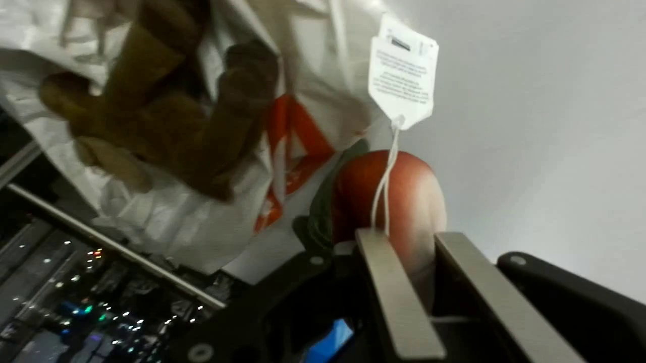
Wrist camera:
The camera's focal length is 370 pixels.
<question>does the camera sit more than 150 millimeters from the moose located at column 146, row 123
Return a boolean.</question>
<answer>True</answer>
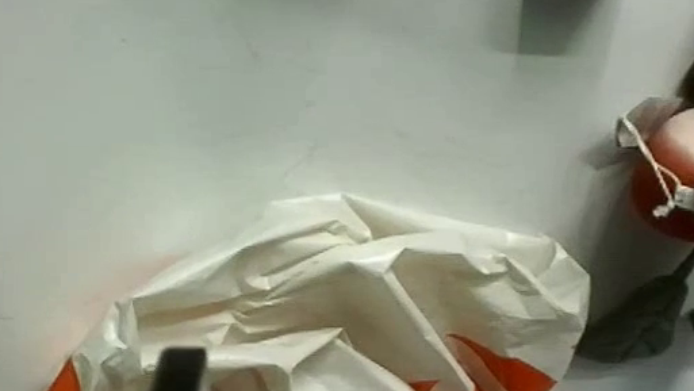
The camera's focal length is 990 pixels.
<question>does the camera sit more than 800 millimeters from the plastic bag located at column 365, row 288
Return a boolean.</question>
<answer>False</answer>
